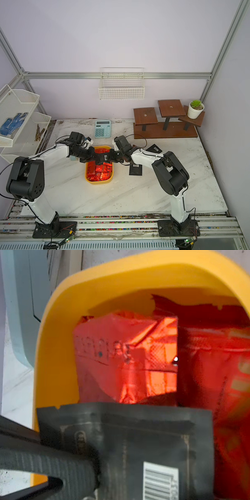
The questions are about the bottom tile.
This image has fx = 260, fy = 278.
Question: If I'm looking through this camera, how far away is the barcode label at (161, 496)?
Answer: 0.094 metres

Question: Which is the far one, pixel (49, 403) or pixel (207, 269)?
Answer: pixel (49, 403)

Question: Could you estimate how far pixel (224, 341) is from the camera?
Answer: 0.090 metres

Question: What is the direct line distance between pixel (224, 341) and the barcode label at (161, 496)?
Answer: 0.058 metres

